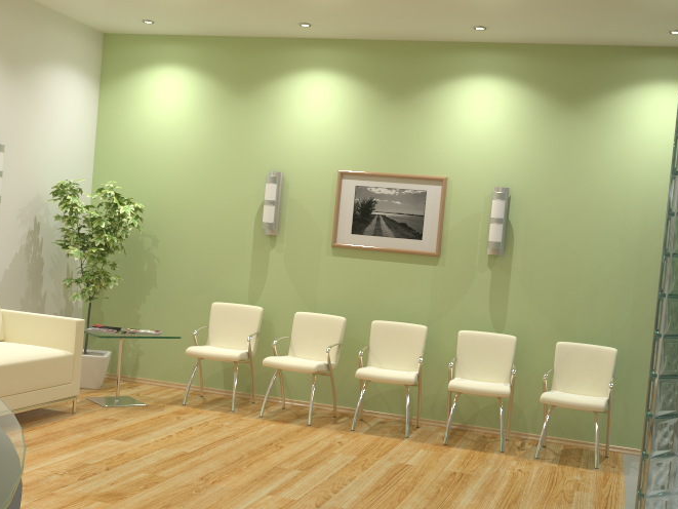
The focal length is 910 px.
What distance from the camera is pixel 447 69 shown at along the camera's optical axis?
314 inches

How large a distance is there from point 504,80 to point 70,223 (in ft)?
13.1

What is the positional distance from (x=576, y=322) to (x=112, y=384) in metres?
4.31

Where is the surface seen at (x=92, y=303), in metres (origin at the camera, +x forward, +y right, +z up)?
(8.96, -2.42, -0.48)

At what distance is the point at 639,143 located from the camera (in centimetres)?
749

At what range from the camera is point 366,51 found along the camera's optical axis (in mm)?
8183

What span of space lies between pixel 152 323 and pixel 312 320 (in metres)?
1.71

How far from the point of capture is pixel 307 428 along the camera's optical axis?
7338 millimetres

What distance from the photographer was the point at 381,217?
8.12 m

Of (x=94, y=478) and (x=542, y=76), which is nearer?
(x=94, y=478)

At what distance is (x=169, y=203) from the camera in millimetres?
8729

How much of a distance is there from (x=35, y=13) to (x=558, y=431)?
5.73m

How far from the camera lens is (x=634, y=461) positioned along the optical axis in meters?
7.19

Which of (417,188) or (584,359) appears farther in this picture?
(417,188)

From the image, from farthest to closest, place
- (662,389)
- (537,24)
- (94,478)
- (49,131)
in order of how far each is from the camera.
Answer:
(49,131), (537,24), (94,478), (662,389)

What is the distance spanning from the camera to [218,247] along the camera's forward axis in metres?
8.57

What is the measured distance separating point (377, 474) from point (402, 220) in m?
2.71

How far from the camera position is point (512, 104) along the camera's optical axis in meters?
7.80

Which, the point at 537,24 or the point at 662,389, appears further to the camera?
the point at 537,24

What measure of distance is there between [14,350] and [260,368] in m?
2.44

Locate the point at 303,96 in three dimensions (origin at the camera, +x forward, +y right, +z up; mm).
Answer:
(8356, -327, 1433)

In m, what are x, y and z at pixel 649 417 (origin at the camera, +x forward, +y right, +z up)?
(4.47, 1.54, -0.81)

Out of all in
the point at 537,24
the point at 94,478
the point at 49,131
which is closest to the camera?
the point at 94,478
